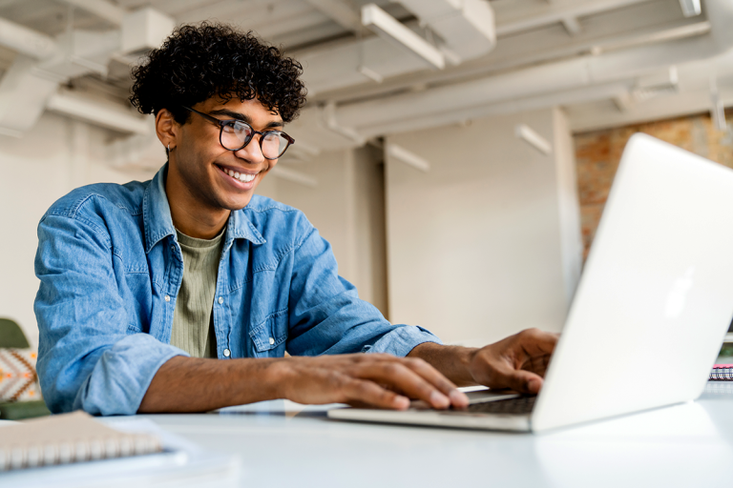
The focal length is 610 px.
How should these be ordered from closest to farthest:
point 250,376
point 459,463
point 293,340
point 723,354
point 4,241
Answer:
1. point 459,463
2. point 250,376
3. point 293,340
4. point 723,354
5. point 4,241

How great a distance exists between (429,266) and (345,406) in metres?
5.44

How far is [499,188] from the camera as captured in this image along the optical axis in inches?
236

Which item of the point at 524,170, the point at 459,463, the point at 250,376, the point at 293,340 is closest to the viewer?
the point at 459,463

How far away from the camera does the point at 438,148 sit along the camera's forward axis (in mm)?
6355

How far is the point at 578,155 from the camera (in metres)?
6.68

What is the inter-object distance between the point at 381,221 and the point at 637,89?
3.45 m

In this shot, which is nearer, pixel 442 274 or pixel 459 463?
pixel 459 463

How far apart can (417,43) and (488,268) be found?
2913 millimetres

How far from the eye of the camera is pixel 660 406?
76cm

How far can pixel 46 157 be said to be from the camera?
199 inches

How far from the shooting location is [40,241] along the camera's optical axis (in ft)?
3.45

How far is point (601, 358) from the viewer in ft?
1.86

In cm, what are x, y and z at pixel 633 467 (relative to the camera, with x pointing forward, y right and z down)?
(44, 19, 16)

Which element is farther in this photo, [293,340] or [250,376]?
[293,340]

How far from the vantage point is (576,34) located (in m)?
4.75

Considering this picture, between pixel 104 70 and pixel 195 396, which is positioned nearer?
pixel 195 396

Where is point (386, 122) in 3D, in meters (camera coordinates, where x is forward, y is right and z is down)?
(5.20, 0.17, -1.03)

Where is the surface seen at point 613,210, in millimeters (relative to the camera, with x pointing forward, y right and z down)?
(495, 200, -27)

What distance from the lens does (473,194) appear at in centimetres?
611

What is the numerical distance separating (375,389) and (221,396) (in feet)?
0.77

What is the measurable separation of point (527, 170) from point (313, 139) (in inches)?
81.2

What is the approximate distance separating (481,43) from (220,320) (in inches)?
125
